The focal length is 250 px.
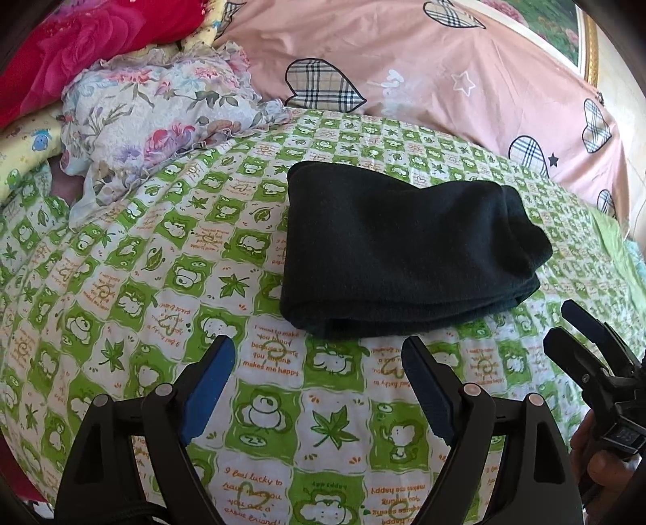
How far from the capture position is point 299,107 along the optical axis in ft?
1.599

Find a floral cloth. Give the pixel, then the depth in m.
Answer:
(153, 117), 0.259 m

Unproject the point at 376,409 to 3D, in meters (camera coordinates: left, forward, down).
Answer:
(-0.036, 0.133, 0.084)

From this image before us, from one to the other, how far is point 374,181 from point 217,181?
20.5 centimetres

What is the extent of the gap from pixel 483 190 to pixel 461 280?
109 mm

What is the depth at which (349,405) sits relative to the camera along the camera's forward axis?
0.439ft

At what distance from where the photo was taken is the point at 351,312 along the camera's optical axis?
0.448ft

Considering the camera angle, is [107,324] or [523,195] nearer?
[107,324]

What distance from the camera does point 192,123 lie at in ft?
1.040

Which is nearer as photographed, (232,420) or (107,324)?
(232,420)

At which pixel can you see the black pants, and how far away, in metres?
(403,250), 0.160 metres

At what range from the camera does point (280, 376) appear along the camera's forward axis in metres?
0.144

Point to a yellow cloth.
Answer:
(24, 149)

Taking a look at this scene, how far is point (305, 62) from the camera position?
1.345 ft

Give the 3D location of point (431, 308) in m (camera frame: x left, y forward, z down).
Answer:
(-0.074, 0.149, 0.024)

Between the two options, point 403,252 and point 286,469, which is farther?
point 403,252

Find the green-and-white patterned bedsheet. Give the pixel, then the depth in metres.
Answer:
[161,282], 0.179 metres

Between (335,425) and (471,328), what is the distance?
0.139 meters

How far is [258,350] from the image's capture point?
155mm

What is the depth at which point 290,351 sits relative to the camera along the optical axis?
0.159 metres

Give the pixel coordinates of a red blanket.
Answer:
(81, 53)

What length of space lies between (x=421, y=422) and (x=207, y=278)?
0.632 feet
